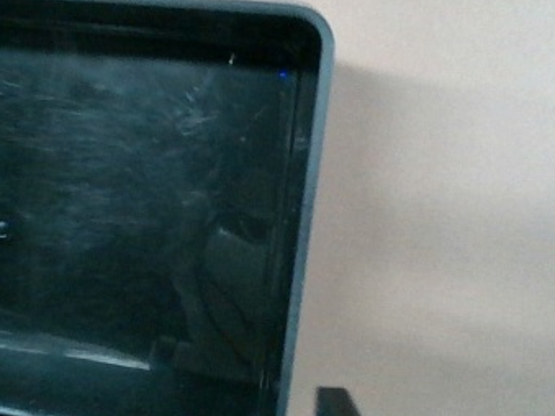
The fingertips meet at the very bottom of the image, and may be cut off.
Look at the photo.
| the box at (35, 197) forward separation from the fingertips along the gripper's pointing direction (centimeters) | 16.3 |
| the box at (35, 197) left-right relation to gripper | left |
